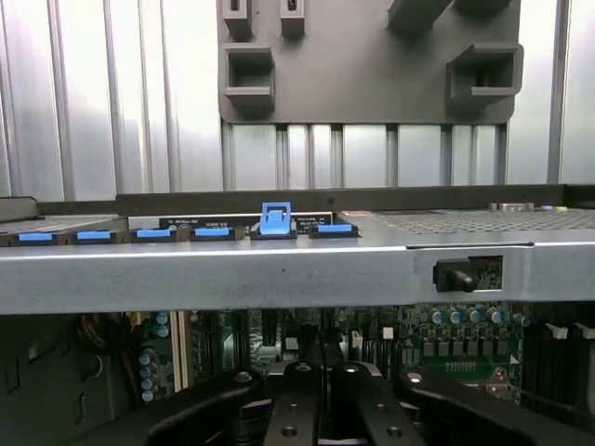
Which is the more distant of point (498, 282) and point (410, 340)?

Point (410, 340).

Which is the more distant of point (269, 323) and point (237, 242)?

Point (269, 323).

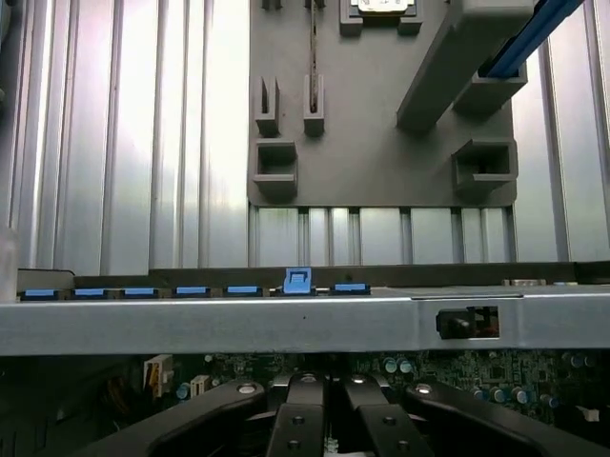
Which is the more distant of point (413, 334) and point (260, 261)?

Point (260, 261).

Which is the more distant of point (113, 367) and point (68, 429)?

Point (113, 367).

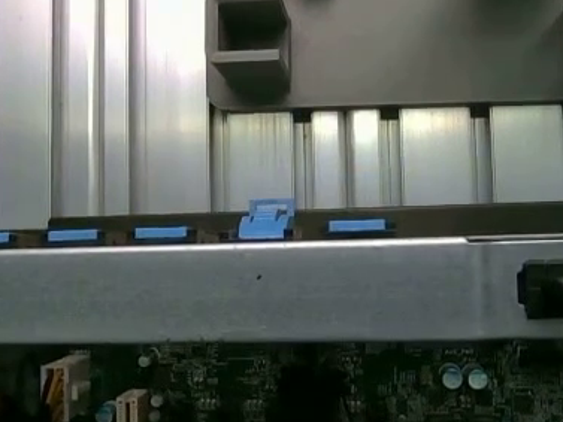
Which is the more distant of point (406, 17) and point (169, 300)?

Point (406, 17).

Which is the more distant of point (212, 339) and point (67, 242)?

Point (67, 242).

